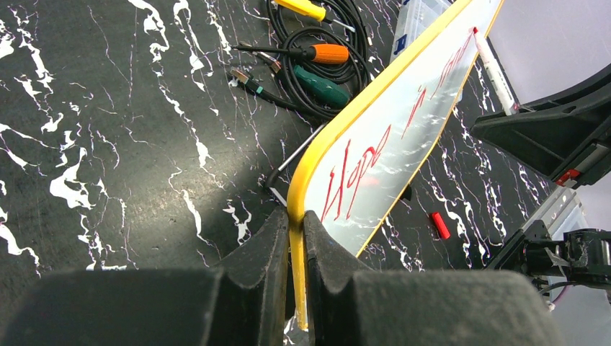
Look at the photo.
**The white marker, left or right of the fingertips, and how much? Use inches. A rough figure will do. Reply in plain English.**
For the white marker: 7 in to the right.

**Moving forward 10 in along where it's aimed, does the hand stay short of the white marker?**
no

